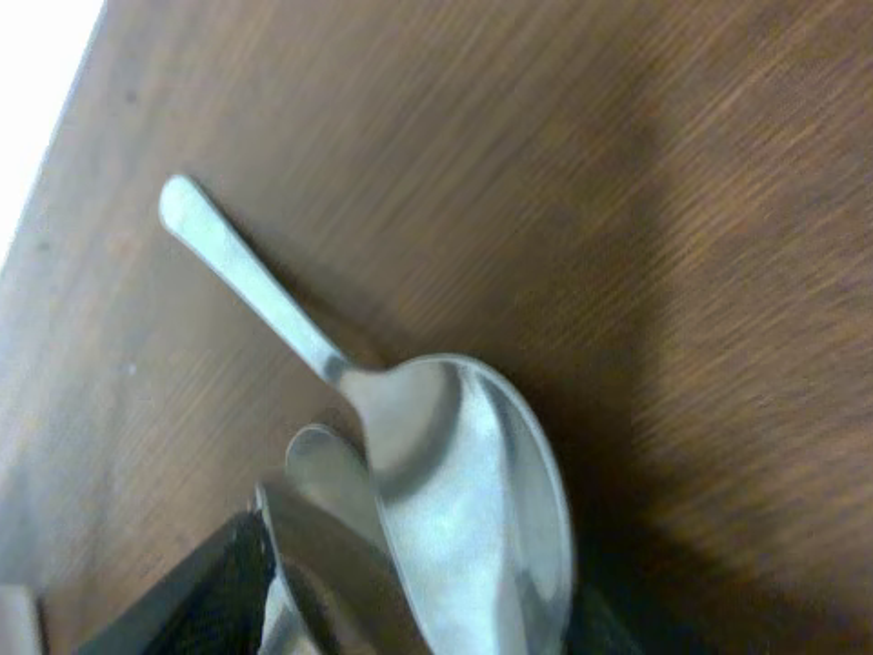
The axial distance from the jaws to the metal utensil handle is 11.4 cm.
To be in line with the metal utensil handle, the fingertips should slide 6.3 cm left.
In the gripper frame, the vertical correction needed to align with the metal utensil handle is 2.1 cm up.
